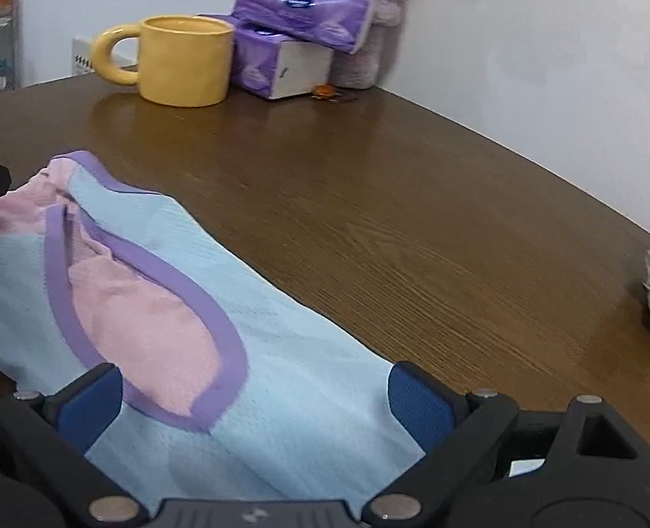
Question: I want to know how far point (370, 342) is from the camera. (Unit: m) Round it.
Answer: 0.20

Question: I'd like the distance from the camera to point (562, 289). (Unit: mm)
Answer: 231

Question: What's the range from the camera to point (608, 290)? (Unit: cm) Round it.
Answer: 23

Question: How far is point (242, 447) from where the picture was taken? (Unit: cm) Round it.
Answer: 16

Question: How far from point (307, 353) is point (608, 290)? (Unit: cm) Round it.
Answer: 17

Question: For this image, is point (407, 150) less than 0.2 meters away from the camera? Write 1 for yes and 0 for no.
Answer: 0

